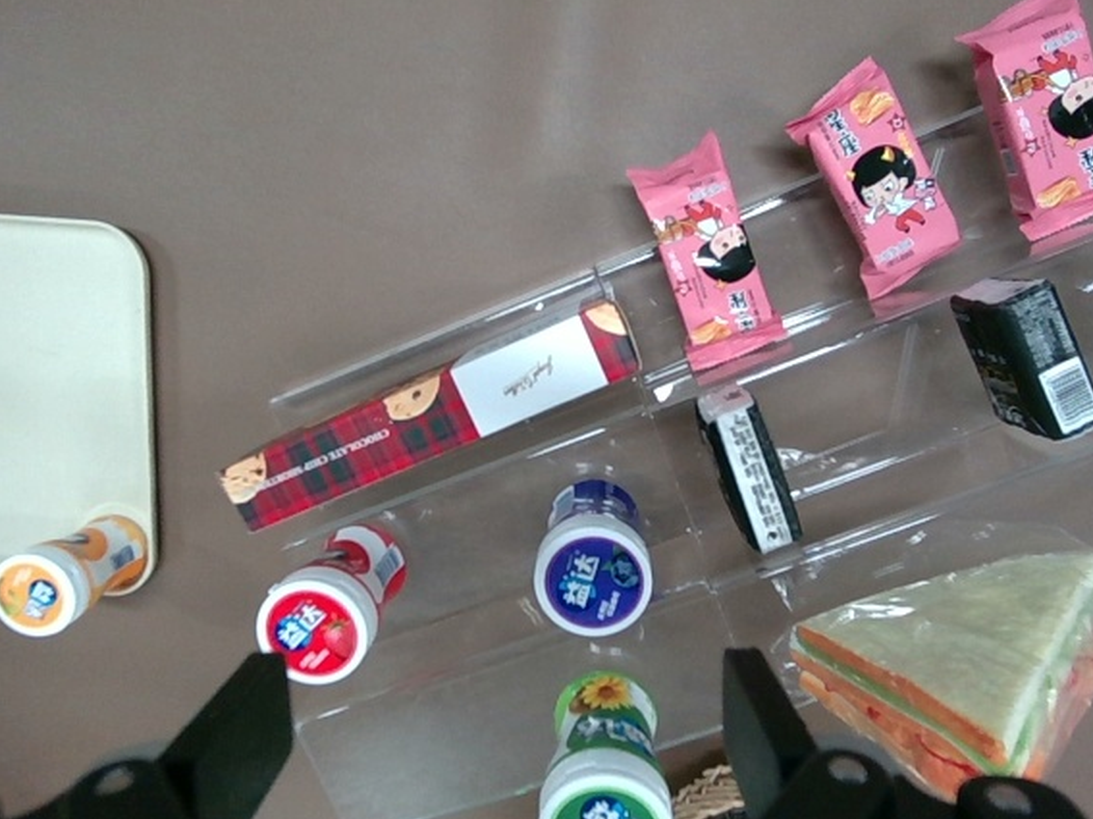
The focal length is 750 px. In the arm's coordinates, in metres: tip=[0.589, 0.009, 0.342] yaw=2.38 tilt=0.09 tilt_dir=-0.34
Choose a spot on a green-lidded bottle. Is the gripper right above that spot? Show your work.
Green-lidded bottle: at (602, 787)
Where the gripper would land: (588, 400)
Gap right in the picture ≈ 0.013 m
Gap up in the picture ≈ -0.120 m
Picture right, in the arm's axes = (cos(yaw), sin(yaw)) = (cos(2.38), sin(2.38)) = (-0.724, 0.690)
Picture up, in the arm's axes = (-sin(yaw), cos(yaw)) = (-0.690, -0.724)
Move = gap right * picture right + gap up * picture up = 0.013 * (-0.724, 0.690) + (-0.120) * (-0.690, -0.724) = (0.073, 0.096) m
New position = tip + move = (0.589, 0.009) + (0.073, 0.096) = (0.662, 0.105) m
Length of the move = sqrt(0.073^2 + 0.096^2) = 0.121 m
Lined up (within 0.02 m)? 0.121 >= 0.02, so no
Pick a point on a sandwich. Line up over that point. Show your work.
Sandwich: at (966, 654)
Where the gripper would land: (588, 400)
Gap right in the picture ≈ 0.157 m
Gap up in the picture ≈ -0.070 m
Picture right, in the arm's axes = (cos(yaw), sin(yaw)) = (cos(2.38), sin(2.38)) = (-0.724, 0.690)
Picture up, in the arm's axes = (-sin(yaw), cos(yaw)) = (-0.690, -0.724)
Move = gap right * picture right + gap up * picture up = 0.157 * (-0.724, 0.690) + (-0.070) * (-0.690, -0.724) = (-0.065, 0.159) m
New position = tip + move = (0.589, 0.009) + (-0.065, 0.159) = (0.524, 0.168) m
Length of the move = sqrt((-0.065)^2 + 0.159^2) = 0.172 m
Lined up already (within 0.02 m)? 0.172 >= 0.02, so no
